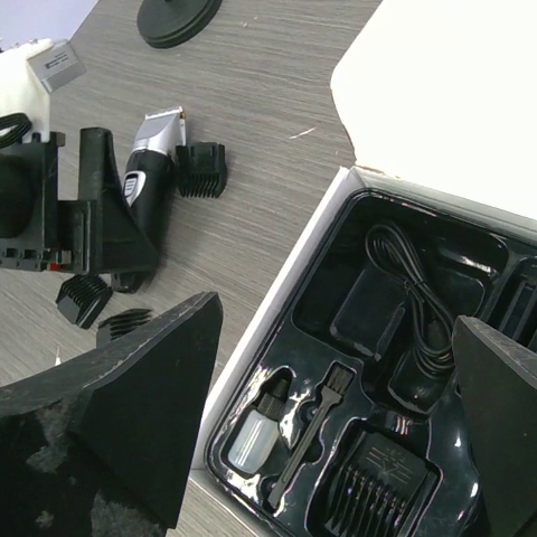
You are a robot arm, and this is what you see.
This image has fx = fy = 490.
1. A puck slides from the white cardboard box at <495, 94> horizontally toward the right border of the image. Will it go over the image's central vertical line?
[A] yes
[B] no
B
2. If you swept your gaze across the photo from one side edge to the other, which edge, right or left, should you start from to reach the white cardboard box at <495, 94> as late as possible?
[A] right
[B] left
B
